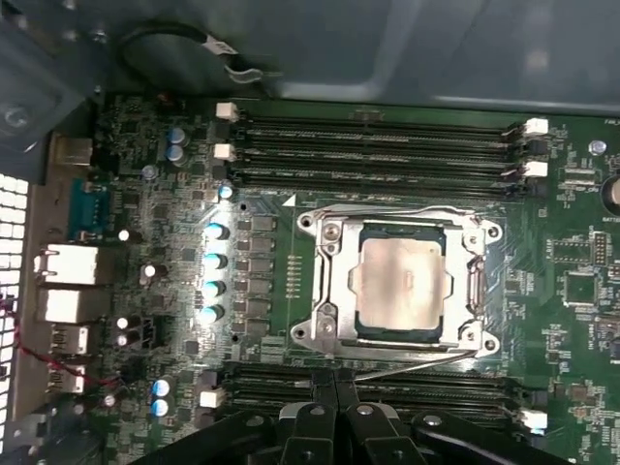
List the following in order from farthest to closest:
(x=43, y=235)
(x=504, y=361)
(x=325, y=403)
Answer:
(x=504, y=361) → (x=43, y=235) → (x=325, y=403)

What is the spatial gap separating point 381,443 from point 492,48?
0.144 meters

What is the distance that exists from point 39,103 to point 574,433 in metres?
0.274

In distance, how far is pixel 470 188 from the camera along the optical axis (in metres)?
0.192

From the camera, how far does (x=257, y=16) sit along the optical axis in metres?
0.141

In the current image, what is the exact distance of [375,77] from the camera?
17.9 centimetres

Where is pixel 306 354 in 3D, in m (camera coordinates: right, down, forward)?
(-0.001, 0.058, 0.190)

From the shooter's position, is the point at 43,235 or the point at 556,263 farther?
the point at 556,263

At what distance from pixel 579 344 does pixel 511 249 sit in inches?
2.26

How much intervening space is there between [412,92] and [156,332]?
17.1 cm

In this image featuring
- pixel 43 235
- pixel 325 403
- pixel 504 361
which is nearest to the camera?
pixel 325 403

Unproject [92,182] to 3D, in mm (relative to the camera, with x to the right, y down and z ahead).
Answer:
(-110, -28, 195)

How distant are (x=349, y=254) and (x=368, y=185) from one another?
3.6cm

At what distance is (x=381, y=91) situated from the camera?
0.189 meters

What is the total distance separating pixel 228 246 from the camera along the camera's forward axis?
194 millimetres

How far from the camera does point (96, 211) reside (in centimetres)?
19.1

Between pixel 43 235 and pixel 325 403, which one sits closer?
pixel 325 403

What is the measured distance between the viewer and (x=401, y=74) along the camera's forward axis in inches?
6.72

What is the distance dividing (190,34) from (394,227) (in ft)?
0.403

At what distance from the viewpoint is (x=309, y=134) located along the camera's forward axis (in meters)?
0.196

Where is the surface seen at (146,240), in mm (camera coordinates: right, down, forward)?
(-82, 2, 195)

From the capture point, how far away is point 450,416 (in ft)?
0.352

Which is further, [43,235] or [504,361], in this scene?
[504,361]
